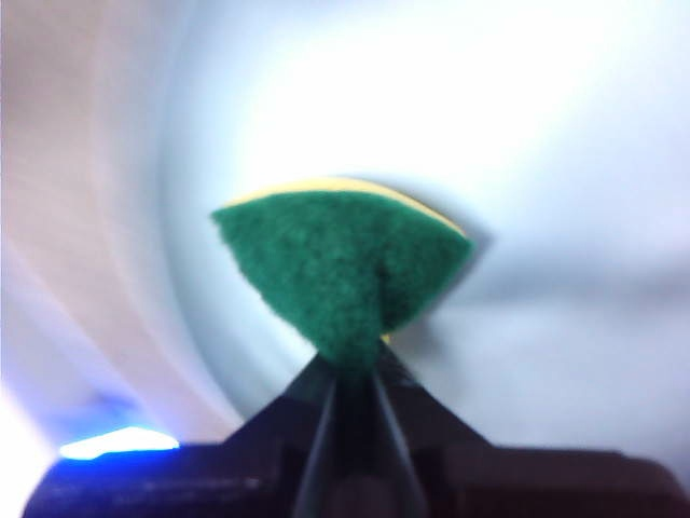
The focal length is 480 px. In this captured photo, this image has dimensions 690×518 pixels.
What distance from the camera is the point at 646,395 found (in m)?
0.184

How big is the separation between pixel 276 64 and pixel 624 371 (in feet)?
0.541

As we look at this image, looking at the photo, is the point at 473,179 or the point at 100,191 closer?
the point at 473,179

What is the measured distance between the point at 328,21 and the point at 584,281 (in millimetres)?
118

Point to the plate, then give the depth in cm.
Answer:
(518, 118), 14.6 cm

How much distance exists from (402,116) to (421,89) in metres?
0.010

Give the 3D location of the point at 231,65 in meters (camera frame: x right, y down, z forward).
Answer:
(-0.040, -0.063, 0.161)

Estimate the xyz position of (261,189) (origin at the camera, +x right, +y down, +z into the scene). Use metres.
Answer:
(-0.034, -0.025, 0.178)

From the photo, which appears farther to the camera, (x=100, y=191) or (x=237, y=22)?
(x=100, y=191)

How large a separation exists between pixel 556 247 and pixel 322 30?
0.102 m

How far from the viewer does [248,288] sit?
22.0 centimetres

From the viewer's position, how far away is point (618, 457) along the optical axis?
0.194 feet

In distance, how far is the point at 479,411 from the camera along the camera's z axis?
8.30 inches

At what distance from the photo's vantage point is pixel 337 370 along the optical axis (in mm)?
111

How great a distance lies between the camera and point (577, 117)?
141mm

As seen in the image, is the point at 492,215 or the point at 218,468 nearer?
the point at 218,468

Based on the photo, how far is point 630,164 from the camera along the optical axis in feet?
0.478

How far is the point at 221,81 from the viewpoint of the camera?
165 mm
